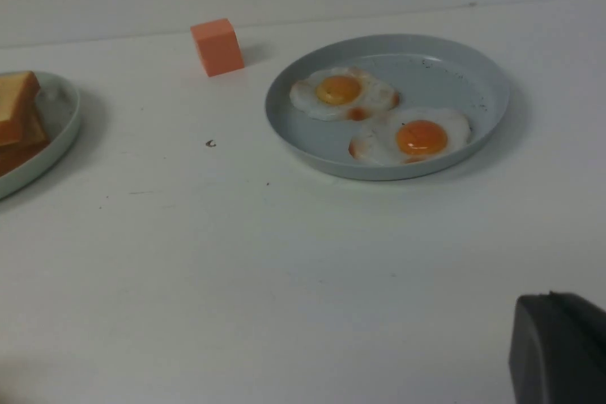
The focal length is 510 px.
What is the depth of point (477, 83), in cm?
41.8
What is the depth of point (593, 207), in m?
0.32
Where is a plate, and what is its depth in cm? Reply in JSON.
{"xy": [440, 73], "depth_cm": 44.0}
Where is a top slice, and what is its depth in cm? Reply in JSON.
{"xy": [3, 94], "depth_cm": 40.0}
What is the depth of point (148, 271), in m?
0.31
